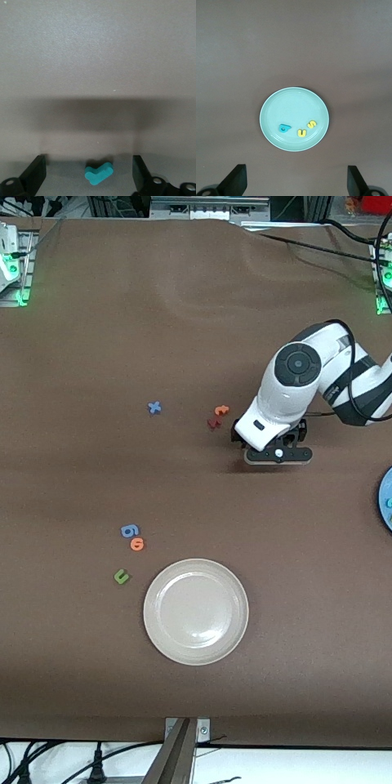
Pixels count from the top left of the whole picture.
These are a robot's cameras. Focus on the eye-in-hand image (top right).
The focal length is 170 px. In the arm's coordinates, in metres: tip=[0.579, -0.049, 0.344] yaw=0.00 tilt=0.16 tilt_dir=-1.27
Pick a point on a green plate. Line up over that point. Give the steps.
Green plate: pixel (295, 104)
Spot straight below the gripper: (299, 96)
Error right in the picture ≈ -0.011 m
Error up in the picture ≈ -0.024 m
Picture right, in the arm's axes = (cos(yaw), sin(yaw)) = (cos(0.00), sin(0.00)) = (1.000, 0.000)
Picture up, in the arm's axes = (-sin(yaw), cos(yaw)) = (0.000, 1.000)
Move = error right · picture right + error up · picture up = -0.011 · (1.000, 0.000) + (-0.024) · (0.000, 1.000) = (-0.011, -0.024) m
Target = tip + move = (0.579, -0.049) + (-0.011, -0.024) = (0.568, -0.073) m
Distance to move = √((-0.011)² + (-0.024)²) = 0.026 m
Lined up to begin with (within 0.02 m)? 0.026 ≥ 0.02, so no
